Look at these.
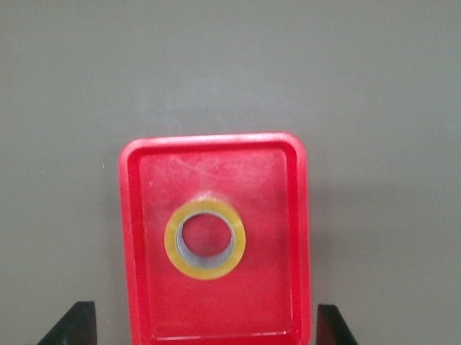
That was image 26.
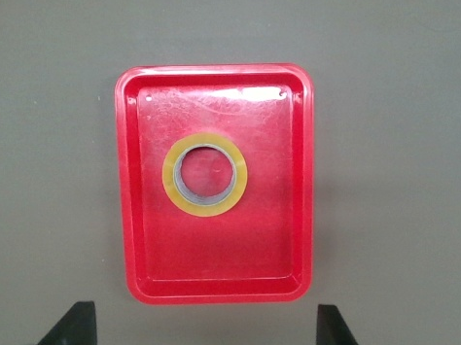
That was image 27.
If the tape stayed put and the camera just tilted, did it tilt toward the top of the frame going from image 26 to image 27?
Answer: no
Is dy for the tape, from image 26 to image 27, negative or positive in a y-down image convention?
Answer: negative
